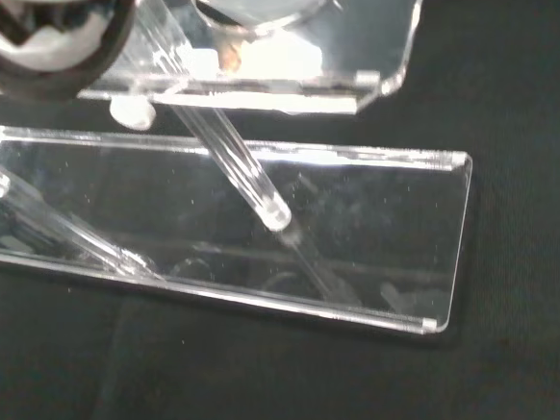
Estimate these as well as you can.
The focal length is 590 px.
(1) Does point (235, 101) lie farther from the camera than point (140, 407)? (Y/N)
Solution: N
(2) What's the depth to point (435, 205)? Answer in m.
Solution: about 0.305 m
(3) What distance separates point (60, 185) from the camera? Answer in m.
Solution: about 0.400 m
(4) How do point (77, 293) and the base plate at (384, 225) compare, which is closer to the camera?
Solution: the base plate at (384, 225)
